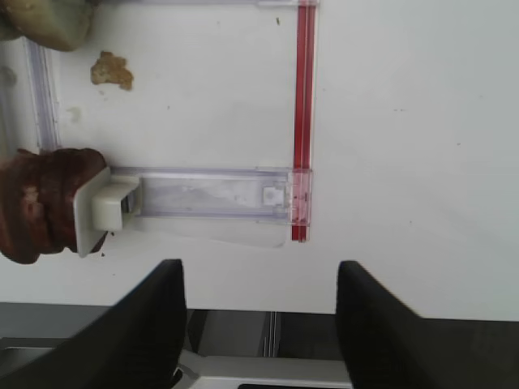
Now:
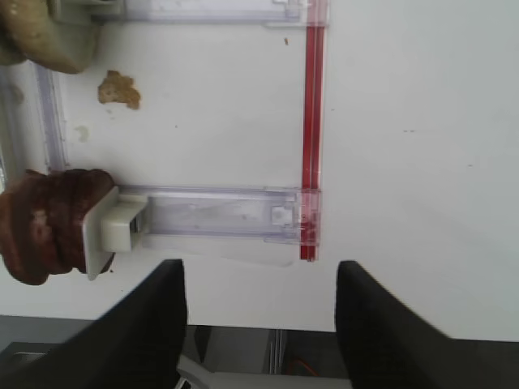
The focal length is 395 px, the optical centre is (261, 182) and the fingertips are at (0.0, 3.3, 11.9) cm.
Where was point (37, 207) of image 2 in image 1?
[28, 184]
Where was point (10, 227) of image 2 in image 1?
[1, 203]
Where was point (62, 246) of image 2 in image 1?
[53, 224]
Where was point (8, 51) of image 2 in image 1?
[2, 26]
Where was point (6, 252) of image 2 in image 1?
out of view
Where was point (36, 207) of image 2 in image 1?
[27, 183]
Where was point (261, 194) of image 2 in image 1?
[253, 175]
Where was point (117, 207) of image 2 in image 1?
[109, 186]
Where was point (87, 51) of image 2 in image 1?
[80, 30]
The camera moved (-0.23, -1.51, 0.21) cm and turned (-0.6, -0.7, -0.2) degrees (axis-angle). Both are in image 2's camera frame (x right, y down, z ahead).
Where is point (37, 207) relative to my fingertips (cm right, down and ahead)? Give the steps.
Match in image 1: (28, 184)
Lens distortion: small
Without the rotation = (28, 184) rotated by (0.6, 0.7, 0.2) degrees = (34, 179)
Parallax in y = 179 - 207 = -28 px
Pixels from centre = 179 - 182 = -3 px
Depth = (focal length · move down - pixels from centre · move ahead) / parallax = (395 · (-1.51) - (-3) · 0.21) / (-28) = (-596.45 - (-0.63)) / (-28) = -595.82 / (-28) = 21.3 cm
Right of the camera = (x - centre x) · depth / focal length = (37 - 261) · 21.3 / 395 = -12.1 cm
Down from the camera = (y - centre y) · depth / focal length = (207 - 182) · 21.3 / 395 = 1.3 cm
Offset = (right, down, depth) - fingertips = (-12.1, 1.3, 21.3) - (0.0, 3.3, 11.9) = (-12.1, -2.0, 9.4) cm
Is that point where the fingertips would close? no
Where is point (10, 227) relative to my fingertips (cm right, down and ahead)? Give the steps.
Match in image 1: (1, 203)
Lens distortion: small
Without the rotation = (1, 203) rotated by (0.6, 0.7, 0.2) degrees = (8, 198)
Parallax in y = 198 - 227 = -29 px
Pixels from centre = 198 - 182 = 16 px
Depth = (focal length · move down - pixels from centre · move ahead) / parallax = (395 · (-1.51) - 16 · 0.21) / (-29) = (-596.45 - 3.36) / (-29) = -599.81 / (-29) = 20.7 cm
Right of the camera ≈ -13.0 cm
Down from the camera ≈ 2.4 cm
Offset = (right, down, depth) - fingertips = (-13.0, 2.4, 20.7) - (0.0, 3.3, 11.9) = (-13.0, -0.9, 8.8) cm
Is that point where the fingertips would close? no
